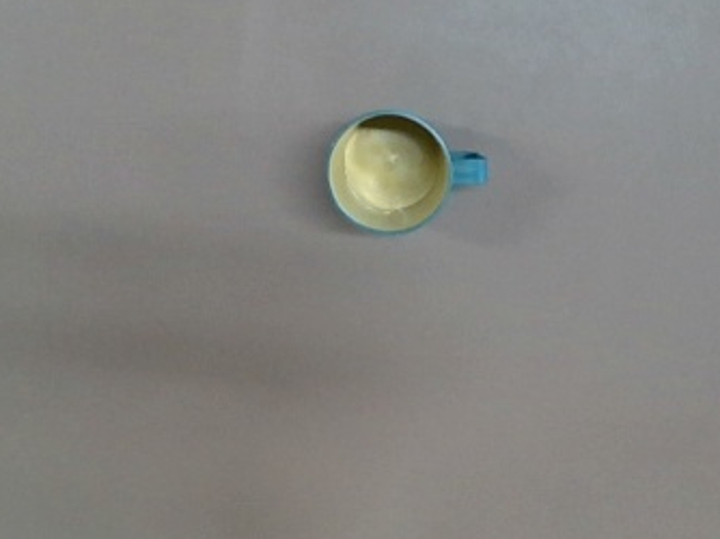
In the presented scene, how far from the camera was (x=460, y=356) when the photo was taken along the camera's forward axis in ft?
2.166

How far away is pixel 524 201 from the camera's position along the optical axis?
63.4 cm

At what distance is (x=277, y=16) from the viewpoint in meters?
0.621

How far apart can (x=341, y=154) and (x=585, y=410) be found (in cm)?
28.0

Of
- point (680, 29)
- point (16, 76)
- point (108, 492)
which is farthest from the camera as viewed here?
point (108, 492)

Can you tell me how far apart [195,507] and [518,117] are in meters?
0.412

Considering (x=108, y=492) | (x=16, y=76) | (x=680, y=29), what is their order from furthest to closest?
(x=108, y=492), (x=16, y=76), (x=680, y=29)

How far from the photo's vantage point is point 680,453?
0.663 metres

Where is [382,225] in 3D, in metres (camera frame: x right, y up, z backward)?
(0.017, 0.033, -0.626)

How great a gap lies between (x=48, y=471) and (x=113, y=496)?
58 millimetres

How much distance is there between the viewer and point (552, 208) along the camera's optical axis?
2.079ft

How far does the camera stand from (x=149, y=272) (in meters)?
0.664

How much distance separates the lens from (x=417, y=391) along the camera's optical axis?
2.192ft

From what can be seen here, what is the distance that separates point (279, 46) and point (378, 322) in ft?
0.735

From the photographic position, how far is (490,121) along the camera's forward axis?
0.625 metres

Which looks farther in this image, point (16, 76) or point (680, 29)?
point (16, 76)

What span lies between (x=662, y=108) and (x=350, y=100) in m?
0.233

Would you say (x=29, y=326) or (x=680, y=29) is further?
(x=29, y=326)

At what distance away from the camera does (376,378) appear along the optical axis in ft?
2.191

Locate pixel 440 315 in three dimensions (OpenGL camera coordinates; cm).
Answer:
(6.4, -3.6, -65.5)

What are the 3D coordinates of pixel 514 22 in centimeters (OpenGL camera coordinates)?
(11.3, 18.1, -61.0)

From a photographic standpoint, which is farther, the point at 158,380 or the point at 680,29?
the point at 158,380

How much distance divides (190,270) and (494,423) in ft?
0.890
